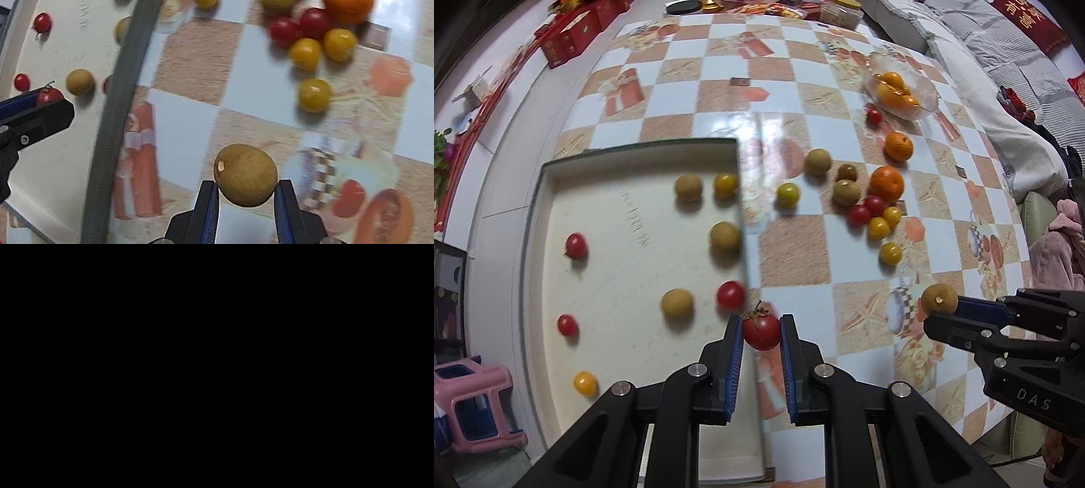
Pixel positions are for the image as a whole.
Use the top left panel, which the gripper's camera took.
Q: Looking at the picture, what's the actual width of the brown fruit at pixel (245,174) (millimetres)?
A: 25 millimetres
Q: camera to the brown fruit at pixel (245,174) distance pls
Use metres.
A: 0.108 metres
